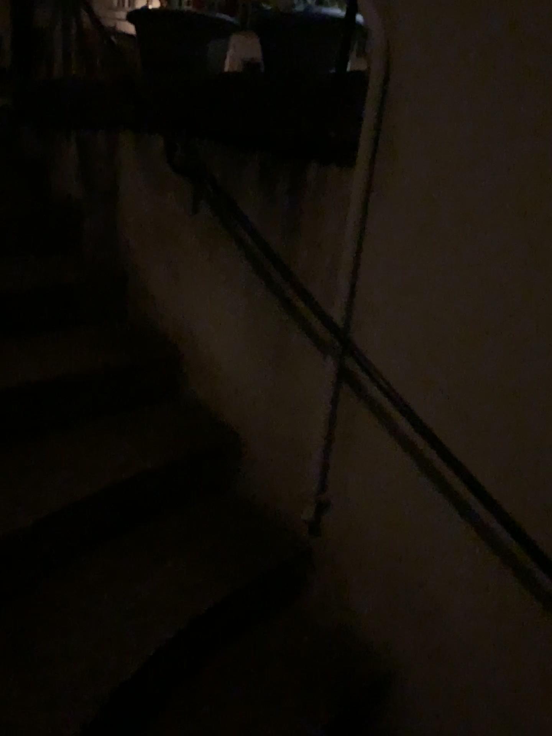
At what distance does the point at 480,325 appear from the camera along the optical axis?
4.02 ft

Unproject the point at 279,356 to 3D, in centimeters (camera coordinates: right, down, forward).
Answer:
(1, -1, 169)

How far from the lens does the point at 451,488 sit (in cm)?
133

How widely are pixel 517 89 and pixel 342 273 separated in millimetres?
529

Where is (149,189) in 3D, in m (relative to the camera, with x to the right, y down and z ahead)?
(-0.41, -0.55, 2.00)

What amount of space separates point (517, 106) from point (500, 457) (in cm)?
66

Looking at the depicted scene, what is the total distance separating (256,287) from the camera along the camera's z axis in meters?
1.71

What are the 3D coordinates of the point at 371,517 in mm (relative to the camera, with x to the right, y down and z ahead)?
(237, 390, 1530)

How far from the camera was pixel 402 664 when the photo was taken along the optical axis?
1.52 m

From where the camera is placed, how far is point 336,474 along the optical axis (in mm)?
1591

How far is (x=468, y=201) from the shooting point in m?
1.20

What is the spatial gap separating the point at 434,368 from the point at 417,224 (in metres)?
0.31

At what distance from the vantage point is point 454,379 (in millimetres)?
1292

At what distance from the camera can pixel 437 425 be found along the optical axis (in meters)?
1.35

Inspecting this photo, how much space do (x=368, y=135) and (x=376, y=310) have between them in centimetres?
38

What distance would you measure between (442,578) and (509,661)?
0.20 metres

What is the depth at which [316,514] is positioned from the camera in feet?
5.49
